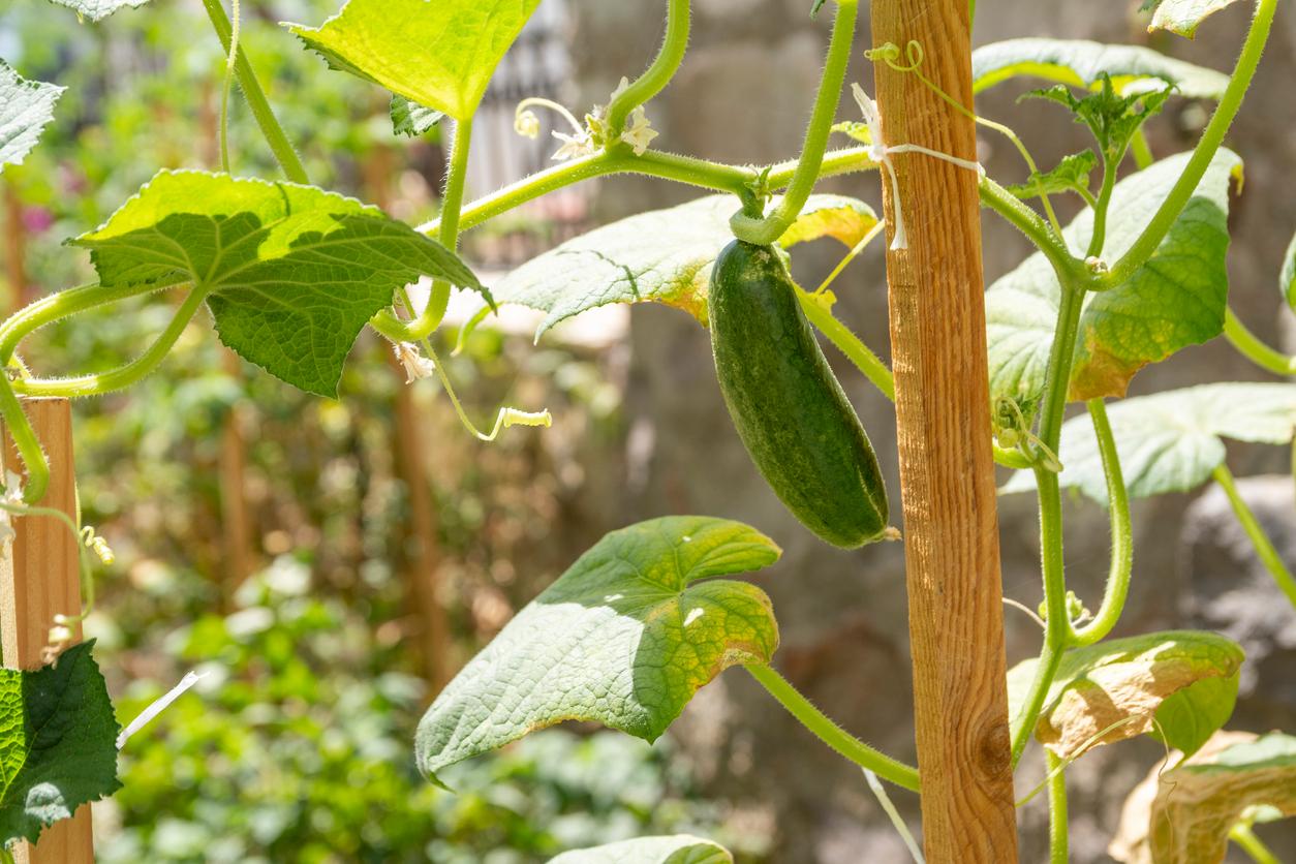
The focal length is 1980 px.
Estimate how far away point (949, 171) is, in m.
0.74
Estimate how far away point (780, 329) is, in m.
0.75
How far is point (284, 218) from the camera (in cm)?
68.7
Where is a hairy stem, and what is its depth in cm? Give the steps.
Position in the image: (1118, 534)
Edges: (1101, 399), (1106, 635)
Apparent size = sqrt((1106 - 1101)**2 + (635 - 399)**2) = 236 px
Actual size ~ 10.3 cm
Distance = focal length * actual size / apparent size = 1980 * 10.3 / 236 = 86.4 cm
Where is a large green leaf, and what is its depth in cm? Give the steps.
Position in the image: (270, 265)
Edges: (71, 241), (488, 296)
Apparent size = sqrt((488 - 71)**2 + (296 - 241)**2) = 421 px
Actual size ~ 14.9 cm
Distance = focal length * actual size / apparent size = 1980 * 14.9 / 421 = 70.1 cm
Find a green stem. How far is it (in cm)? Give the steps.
Position in the image: (1051, 512)
Edges: (1016, 761), (1067, 282)
Apparent size = sqrt((1067 - 1016)**2 + (761 - 282)**2) = 482 px
Actual size ~ 19.5 cm
Distance = focal length * actual size / apparent size = 1980 * 19.5 / 482 = 80.1 cm
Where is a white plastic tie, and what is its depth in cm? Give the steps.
Position in the image: (889, 167)
Edges: (858, 85), (907, 248)
Apparent size = sqrt((907 - 858)**2 + (248 - 85)**2) = 170 px
Actual size ~ 6.3 cm
Distance = focal length * actual size / apparent size = 1980 * 6.3 / 170 = 73.4 cm
